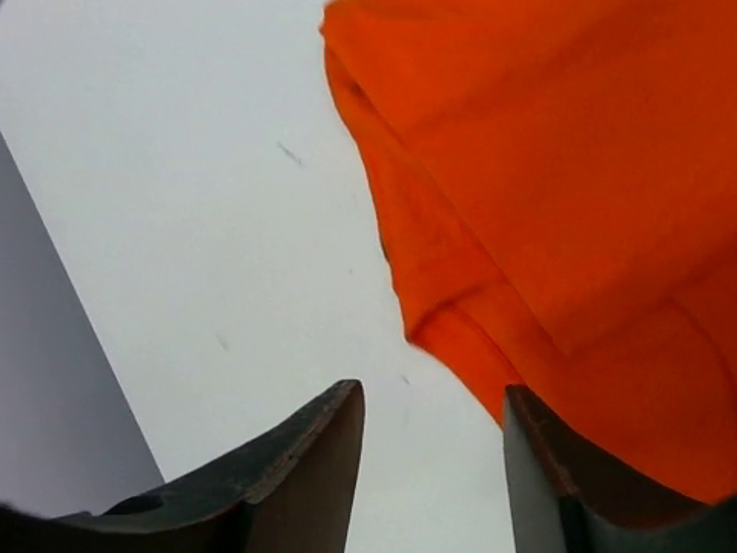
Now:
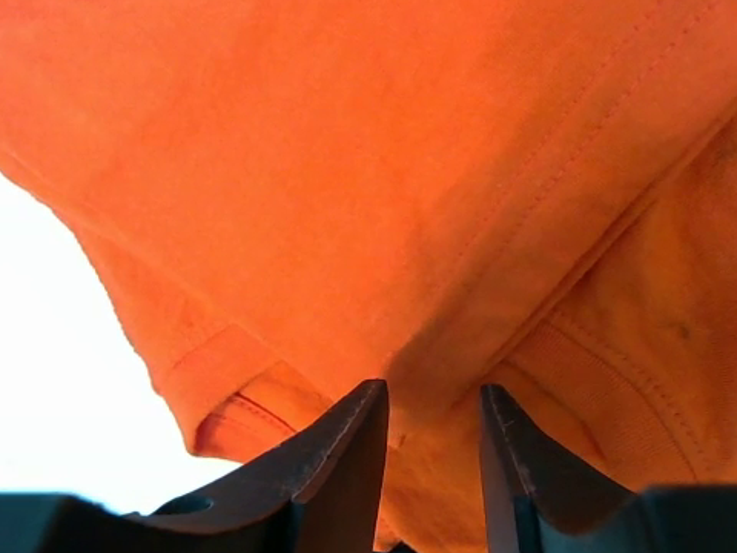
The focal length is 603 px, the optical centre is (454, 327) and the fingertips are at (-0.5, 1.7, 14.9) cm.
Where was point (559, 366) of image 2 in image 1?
[712, 308]
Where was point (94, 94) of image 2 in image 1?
[443, 70]
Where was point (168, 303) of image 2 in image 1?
[426, 224]
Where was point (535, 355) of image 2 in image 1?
[695, 297]
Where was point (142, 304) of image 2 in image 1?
[406, 222]
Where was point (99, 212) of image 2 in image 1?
[412, 146]
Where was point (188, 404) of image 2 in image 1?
[416, 302]
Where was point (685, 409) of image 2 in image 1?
out of view
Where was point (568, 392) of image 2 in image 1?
[715, 328]
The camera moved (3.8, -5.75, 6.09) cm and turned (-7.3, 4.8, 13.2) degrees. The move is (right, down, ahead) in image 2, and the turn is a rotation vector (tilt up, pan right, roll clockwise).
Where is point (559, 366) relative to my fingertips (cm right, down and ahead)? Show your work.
Same point in image 1: (712, 308)
Lens distortion: small
Corrected for the turn = (712, 308) rotated by (7.3, -4.8, -13.2) degrees = (639, 180)
Disparity in y = 180 - 366 = -186 px
Pixels from centre = 180 - 327 = -147 px
Depth = (focal length · move down - pixels from centre · move ahead) / disparity = (603 · (-5.75) - (-147) · 6.09) / (-186) = (-3467.25 - (-895.23)) / (-186) = -2572.02 / (-186) = 13.8 cm
Right of the camera = (x - centre x) · depth / focal length = (559 - 454) · 13.8 / 603 = 2.4 cm
Down from the camera = (y - centre y) · depth / focal length = (366 - 327) · 13.8 / 603 = 0.9 cm
Offset = (right, down, depth) - fingertips = (2.4, 0.9, 13.8) - (-0.5, 1.7, 14.9) = (2.9, -0.8, -1.1) cm
Between the fingers? maybe
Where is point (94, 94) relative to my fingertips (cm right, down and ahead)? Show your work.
Same point in image 1: (443, 70)
Lens distortion: small
Corrected for the turn = (443, 70) rotated by (7.3, -4.8, -13.2) degrees = (318, -13)
Disparity in x = 318 - 94 = 224 px
Pixels from centre = 318 - 454 = -136 px
Depth = (focal length · move right - pixels from centre · move ahead) / disparity = (603 · 3.8 - (-136) · 6.09) / 224 = (2291.4 - (-828.24)) / 224 = 3119.64 / 224 = 13.9 cm
Right of the camera ≈ -8.4 cm
Down from the camera ≈ -5.5 cm
Offset = (right, down, depth) - fingertips = (-8.4, -5.5, 13.9) - (-0.5, 1.7, 14.9) = (-7.9, -7.2, -1.0) cm
Between the fingers? no
